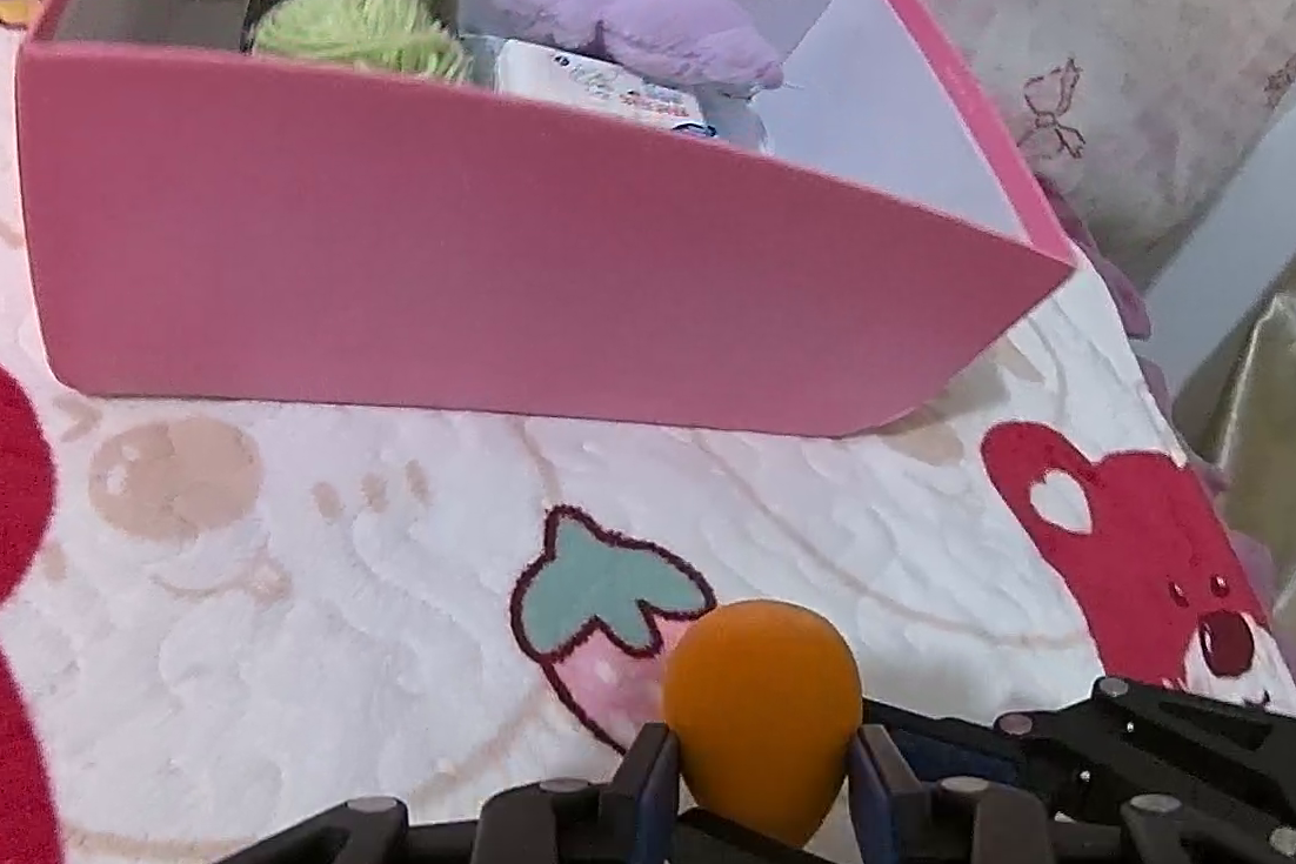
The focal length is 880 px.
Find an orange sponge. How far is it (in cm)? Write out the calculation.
Pixel: (761, 730)
Opposite edges: (723, 817), (793, 605)
Apparent size = sqrt((793 - 723)^2 + (817 - 605)^2) = 223 px
Physical size: about 4.0 cm
Depth = focal length * physical size / apparent size = 880 * 4.0 / 223 = 15.8 cm
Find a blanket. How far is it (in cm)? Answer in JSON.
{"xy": [302, 571], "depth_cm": 19.6}
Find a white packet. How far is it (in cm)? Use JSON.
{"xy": [620, 89], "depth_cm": 28.1}
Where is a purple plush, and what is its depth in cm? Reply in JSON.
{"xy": [643, 31], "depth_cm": 27.6}
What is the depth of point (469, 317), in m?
0.203
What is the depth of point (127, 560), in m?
0.171
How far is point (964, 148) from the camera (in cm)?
28.5
